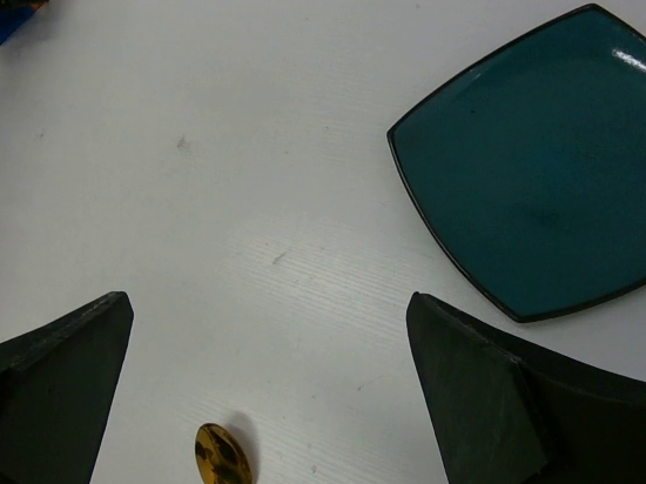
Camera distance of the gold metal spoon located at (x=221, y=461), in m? ~0.338 meters.
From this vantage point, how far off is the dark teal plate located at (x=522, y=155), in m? ~0.324 meters.
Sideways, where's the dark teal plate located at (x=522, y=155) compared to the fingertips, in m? Right by 0.179 meters.
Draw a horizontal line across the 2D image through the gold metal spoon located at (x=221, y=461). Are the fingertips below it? No.
